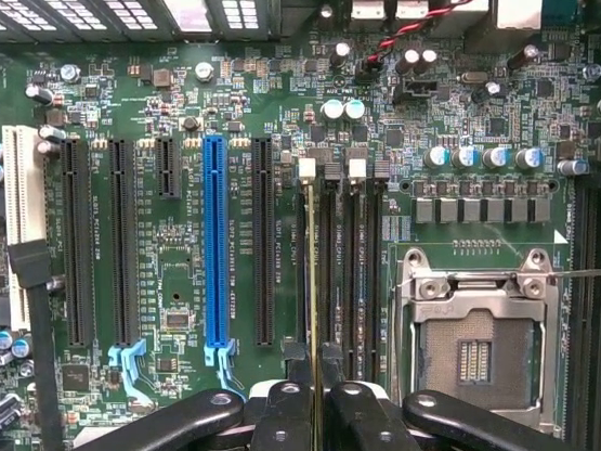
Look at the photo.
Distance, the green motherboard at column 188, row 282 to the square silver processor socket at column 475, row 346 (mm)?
134 millimeters
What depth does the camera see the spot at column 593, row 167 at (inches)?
7.7 inches
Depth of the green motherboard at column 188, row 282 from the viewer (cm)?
19.2 centimeters
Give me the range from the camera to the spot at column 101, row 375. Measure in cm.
19.4 centimeters
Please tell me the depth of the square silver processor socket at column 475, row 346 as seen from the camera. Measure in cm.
19.8 centimeters
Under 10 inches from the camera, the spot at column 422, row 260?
yep
